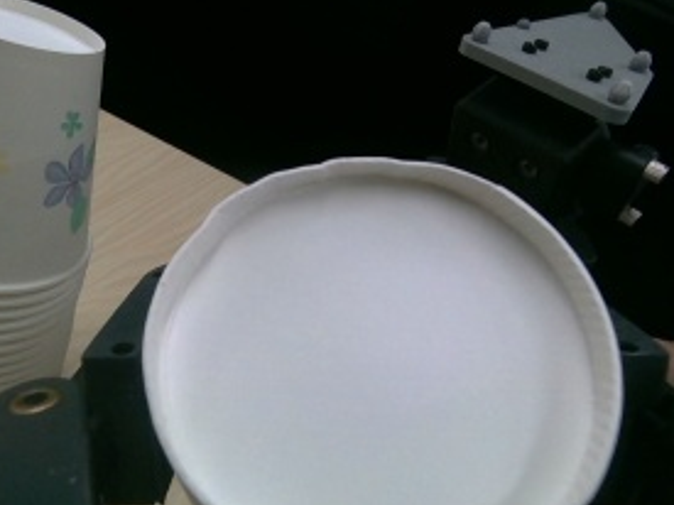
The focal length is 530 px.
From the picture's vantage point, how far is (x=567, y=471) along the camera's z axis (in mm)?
66

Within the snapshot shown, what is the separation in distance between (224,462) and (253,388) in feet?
0.033

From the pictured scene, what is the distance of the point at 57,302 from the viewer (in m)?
0.191

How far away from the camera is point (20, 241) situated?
166mm

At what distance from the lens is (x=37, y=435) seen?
60 millimetres

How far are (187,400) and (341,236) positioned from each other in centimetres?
3.3

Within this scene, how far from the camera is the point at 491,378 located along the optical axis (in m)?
0.072

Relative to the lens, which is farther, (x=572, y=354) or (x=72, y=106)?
(x=72, y=106)

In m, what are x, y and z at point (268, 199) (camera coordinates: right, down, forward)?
(-0.011, -0.008, 0.084)

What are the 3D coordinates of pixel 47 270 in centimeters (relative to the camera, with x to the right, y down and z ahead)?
(-10.2, 0.6, 18.0)

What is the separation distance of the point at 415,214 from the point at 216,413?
0.041m

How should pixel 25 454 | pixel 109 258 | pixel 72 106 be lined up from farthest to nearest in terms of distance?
pixel 109 258, pixel 72 106, pixel 25 454

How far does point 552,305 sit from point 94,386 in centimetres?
6.5

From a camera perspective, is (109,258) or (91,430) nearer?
(91,430)

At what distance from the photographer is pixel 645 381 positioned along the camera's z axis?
0.076 meters

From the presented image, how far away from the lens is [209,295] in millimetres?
78

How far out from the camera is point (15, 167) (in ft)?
0.505

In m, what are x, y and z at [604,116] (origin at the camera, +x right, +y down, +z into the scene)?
(0.081, -0.041, 0.169)

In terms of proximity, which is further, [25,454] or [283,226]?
[283,226]

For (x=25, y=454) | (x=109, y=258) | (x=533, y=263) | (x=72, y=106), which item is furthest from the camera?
(x=109, y=258)

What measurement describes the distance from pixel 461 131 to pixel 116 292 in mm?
252

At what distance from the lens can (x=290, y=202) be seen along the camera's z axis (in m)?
0.085
